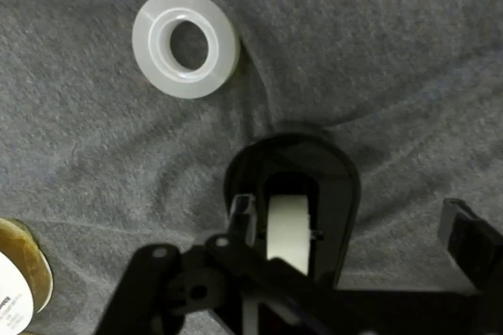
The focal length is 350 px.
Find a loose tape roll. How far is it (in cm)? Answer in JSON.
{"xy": [185, 47], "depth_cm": 19.2}
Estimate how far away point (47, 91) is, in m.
0.209
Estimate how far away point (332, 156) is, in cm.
14.9
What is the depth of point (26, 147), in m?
0.223
